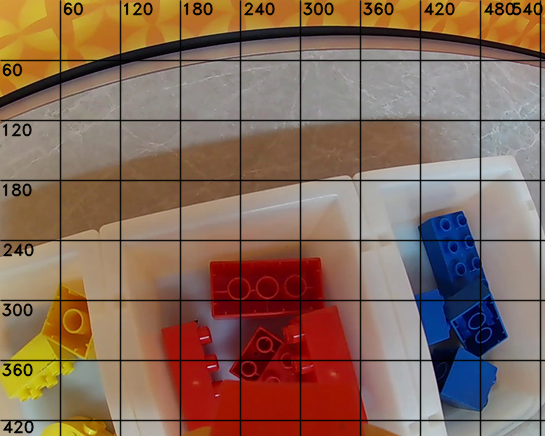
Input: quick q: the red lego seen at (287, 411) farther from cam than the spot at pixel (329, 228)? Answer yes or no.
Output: no
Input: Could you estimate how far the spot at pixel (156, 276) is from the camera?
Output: It's 20.9 cm away.
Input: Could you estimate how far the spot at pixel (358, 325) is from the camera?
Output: Around 17.7 cm.
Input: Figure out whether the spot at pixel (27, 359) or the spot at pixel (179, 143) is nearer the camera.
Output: The spot at pixel (27, 359).
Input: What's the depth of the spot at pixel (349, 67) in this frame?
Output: It's about 31.0 cm away.
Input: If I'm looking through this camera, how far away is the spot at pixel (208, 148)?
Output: The spot at pixel (208, 148) sits about 26.5 cm away.
